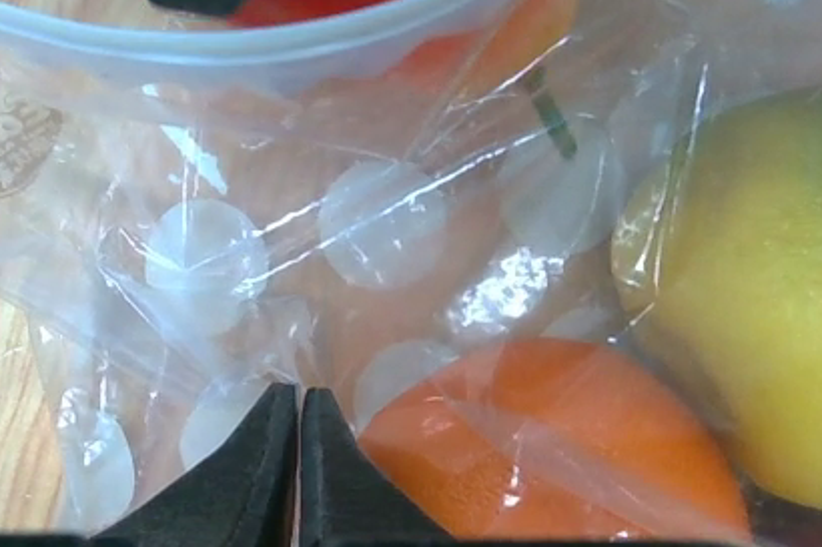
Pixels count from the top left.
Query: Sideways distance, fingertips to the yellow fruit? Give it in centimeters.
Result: Right 7.6cm.
